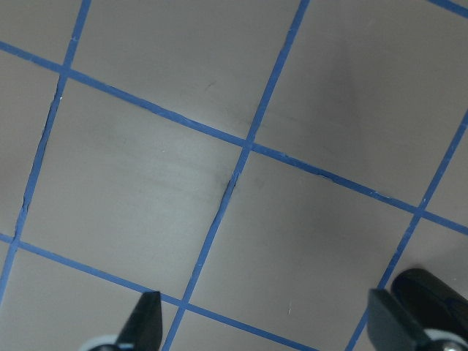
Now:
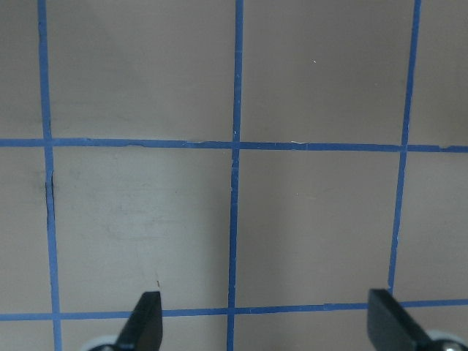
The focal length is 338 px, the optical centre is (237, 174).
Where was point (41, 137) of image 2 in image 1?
[244, 137]
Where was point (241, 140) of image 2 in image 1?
[427, 209]
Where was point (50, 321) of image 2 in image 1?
[176, 307]
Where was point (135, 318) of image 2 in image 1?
on the gripper
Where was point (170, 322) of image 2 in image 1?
[282, 350]
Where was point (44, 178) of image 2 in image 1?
[229, 177]
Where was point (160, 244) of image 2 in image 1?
[306, 277]
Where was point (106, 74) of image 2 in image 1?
[329, 102]
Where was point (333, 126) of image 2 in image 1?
out of view
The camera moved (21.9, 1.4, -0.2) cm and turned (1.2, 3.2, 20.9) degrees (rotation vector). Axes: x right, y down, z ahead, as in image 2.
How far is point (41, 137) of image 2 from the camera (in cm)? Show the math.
Match in image 1: (244, 137)
Lens distortion: small
Corrected for the turn = (244, 137) rotated by (-1.2, -3.2, -20.9) degrees = (213, 147)
Disparity in x = 213 - 41 = 172 px
Pixels from centre = 213 - 237 = -24 px
Depth = (focal length × move right - pixels from centre × move ahead) / disparity = (338 × 21.9 - (-24) × (-0.2)) / 172 = (7402.2 - 4.8) / 172 = 7397.4 / 172 = 43.0 cm
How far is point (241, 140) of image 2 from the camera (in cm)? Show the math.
Match in image 1: (427, 209)
Lens distortion: small
Corrected for the turn = (427, 209) rotated by (-1.2, -3.2, -20.9) degrees = (405, 150)
Disparity in x = 405 - 241 = 164 px
Pixels from centre = 405 - 237 = 168 px
Depth = (focal length × move right - pixels from centre × move ahead) / disparity = (338 × 21.9 - 168 × (-0.2)) / 164 = (7402.2 - (-33.6)) / 164 = 7435.8 / 164 = 45.3 cm
